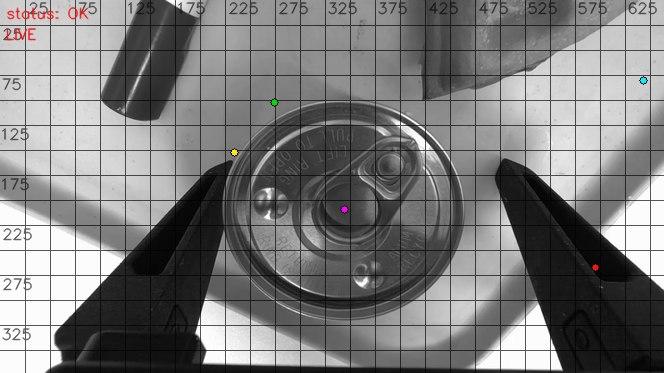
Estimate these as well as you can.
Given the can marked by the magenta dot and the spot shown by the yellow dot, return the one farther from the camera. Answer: the spot shown by the yellow dot
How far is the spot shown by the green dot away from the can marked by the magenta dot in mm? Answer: 51 millimeters
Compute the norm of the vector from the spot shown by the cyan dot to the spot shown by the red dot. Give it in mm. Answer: 77 millimeters
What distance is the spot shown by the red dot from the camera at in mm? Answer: 77 millimeters
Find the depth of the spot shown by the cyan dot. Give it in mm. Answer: 111 millimeters
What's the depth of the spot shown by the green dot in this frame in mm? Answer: 119 millimeters
